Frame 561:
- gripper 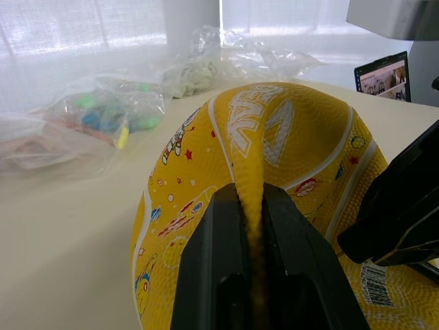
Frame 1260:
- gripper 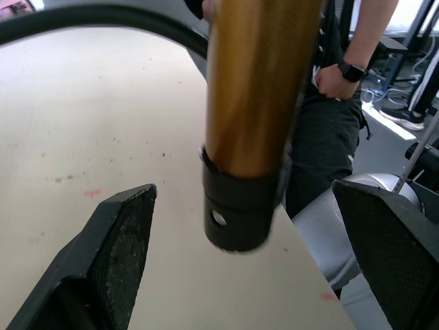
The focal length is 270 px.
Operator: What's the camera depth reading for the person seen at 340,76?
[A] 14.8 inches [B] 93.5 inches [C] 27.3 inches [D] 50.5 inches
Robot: C
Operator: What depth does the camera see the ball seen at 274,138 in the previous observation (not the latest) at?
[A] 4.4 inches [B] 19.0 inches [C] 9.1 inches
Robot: A
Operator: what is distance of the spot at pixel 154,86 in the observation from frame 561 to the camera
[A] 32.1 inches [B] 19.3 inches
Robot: B
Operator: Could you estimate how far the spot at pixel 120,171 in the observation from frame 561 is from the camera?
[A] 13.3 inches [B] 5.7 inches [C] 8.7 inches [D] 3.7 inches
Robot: A
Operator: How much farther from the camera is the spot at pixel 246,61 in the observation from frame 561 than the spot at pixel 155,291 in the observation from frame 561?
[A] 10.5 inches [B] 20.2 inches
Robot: B
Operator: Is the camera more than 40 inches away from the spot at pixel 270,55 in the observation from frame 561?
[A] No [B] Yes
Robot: A
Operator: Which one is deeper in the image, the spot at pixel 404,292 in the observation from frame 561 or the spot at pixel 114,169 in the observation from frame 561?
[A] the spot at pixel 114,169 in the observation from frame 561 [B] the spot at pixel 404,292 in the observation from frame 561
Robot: A
